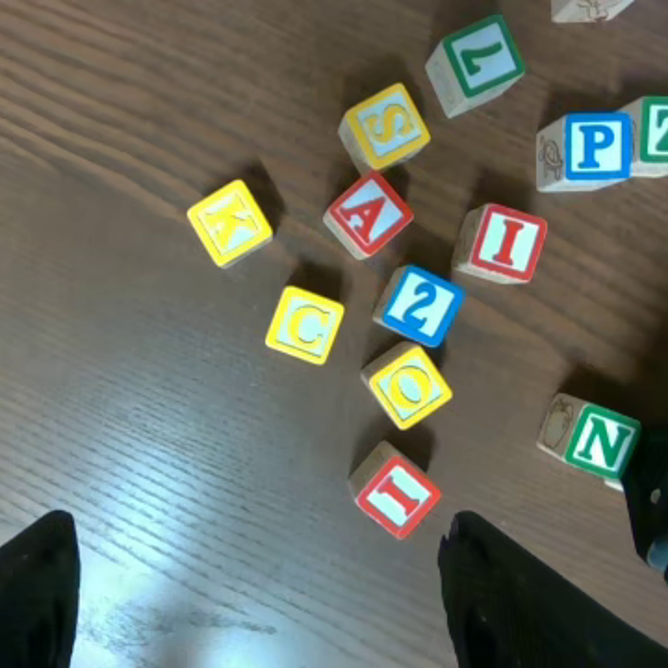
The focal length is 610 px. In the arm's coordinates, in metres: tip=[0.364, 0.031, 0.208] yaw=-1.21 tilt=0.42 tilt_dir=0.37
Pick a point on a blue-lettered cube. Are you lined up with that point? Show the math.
Blue-lettered cube: at (422, 299)
Going straight down, the gripper lands at: (255, 385)
Offset right in the picture ≈ 0.076 m
Offset up in the picture ≈ 0.044 m
Picture right, in the arm's axes = (cos(yaw), sin(yaw)) = (cos(-1.21), sin(-1.21)) = (0.353, -0.936)
Picture up, in the arm's axes = (-sin(yaw), cos(yaw)) = (0.936, 0.353)
Move = offset right × picture right + offset up × picture up = 0.076 × (0.353, -0.936) + 0.044 × (0.936, 0.353) = (0.068, -0.056) m
New position = tip + move = (0.364, 0.031) + (0.068, -0.056) = (0.432, -0.025) m
Length of the move = √(0.068² + (-0.056)²) = 0.088 m
Lined up (within 0.02 m)? 0.088 ≥ 0.02, so no
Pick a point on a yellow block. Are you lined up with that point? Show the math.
Yellow block: at (227, 219)
Going straight down, the gripper lands at: (255, 385)
Offset right in the picture ≈ -0.014 m
Offset up in the picture ≈ 0.080 m
Picture right, in the arm's axes = (cos(yaw), sin(yaw)) = (cos(-1.21), sin(-1.21)) = (0.353, -0.936)
Picture up, in the arm's axes = (-sin(yaw), cos(yaw)) = (0.936, 0.353)
Move = offset right × picture right + offset up × picture up = -0.014 × (0.353, -0.936) + 0.080 × (0.936, 0.353) = (0.070, 0.041) m
New position = tip + move = (0.364, 0.031) + (0.070, 0.041) = (0.434, 0.072) m
Length of the move = √(0.070² + 0.041²) = 0.081 m
Lined up (within 0.02 m)? 0.081 ≥ 0.02, so no
